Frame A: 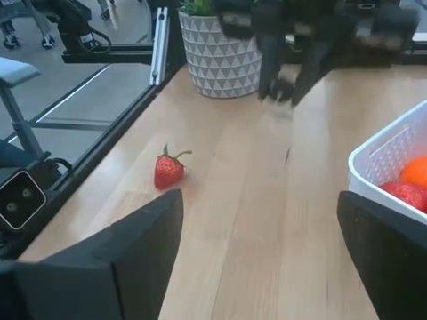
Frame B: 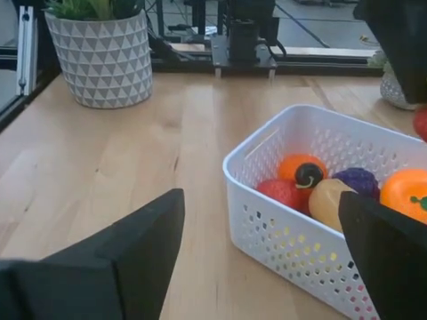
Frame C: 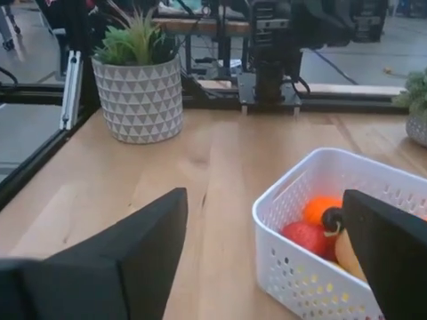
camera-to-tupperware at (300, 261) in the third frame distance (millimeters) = 197
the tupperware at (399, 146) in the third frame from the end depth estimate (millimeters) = 237
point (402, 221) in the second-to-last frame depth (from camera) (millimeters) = 75
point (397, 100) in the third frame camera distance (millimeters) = 485
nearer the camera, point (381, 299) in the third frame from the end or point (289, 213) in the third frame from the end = point (381, 299) in the third frame from the end
